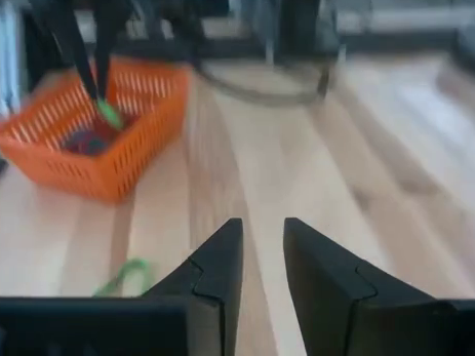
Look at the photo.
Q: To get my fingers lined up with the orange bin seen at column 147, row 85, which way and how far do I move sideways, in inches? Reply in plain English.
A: About 3.9 in to the left.
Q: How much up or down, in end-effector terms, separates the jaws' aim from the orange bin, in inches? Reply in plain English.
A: I'd say 0.8 in up.
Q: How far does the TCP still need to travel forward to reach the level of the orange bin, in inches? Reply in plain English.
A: The orange bin is 10.1 in ahead.
